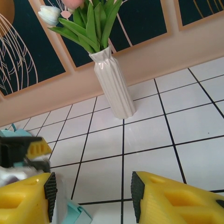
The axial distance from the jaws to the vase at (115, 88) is 34.3 centimeters.
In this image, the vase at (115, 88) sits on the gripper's right.
